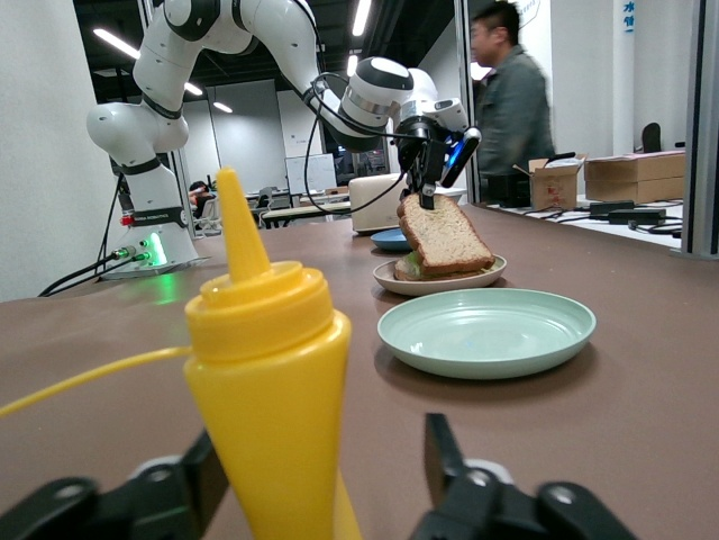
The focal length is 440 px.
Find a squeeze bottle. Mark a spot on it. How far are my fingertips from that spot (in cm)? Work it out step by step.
Where the fingertips would meet: pixel (333, 430), depth ≈ 16.4 cm
Squeeze bottle: pixel (267, 332), depth ≈ 10.3 cm
Forward = object depth − fingertip depth = 10.3 − 16.4 = -6.1 cm
Right of the fingertips ≈ -1.1 cm
Down from the fingertips ≈ -4.5 cm
Straight-line distance = √(forward² + right² + down²) = √((-6.1)² + (-1.1)² + (-4.5)²) = 7.7 cm
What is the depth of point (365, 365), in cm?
40.3
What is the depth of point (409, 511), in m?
0.22
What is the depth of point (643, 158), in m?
1.31
